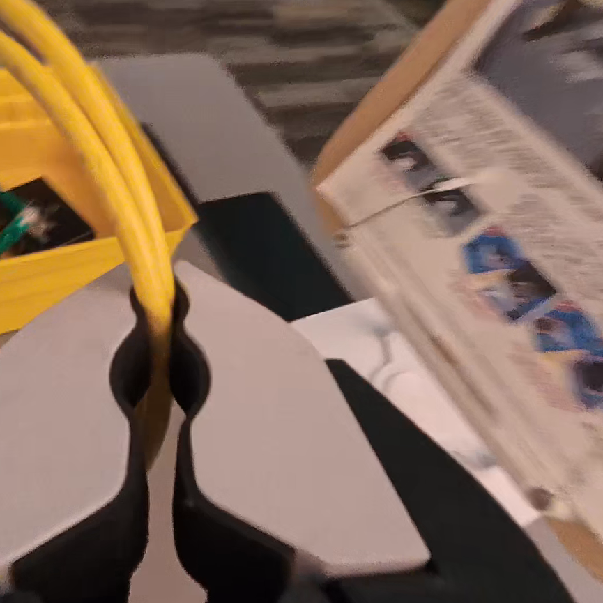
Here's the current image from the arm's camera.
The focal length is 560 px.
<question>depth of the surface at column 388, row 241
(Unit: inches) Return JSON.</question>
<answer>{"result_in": 15.6}</answer>
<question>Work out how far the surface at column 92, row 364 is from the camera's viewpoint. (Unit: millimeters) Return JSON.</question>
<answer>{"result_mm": 89}</answer>
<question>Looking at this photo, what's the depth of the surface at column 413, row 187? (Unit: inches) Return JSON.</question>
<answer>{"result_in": 15.5}</answer>
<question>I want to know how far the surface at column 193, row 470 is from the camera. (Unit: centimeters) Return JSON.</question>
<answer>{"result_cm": 7.4}</answer>
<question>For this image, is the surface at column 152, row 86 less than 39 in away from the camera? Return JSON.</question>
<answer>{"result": true}</answer>
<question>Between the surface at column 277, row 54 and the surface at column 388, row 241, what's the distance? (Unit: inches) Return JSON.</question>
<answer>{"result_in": 91.2}</answer>
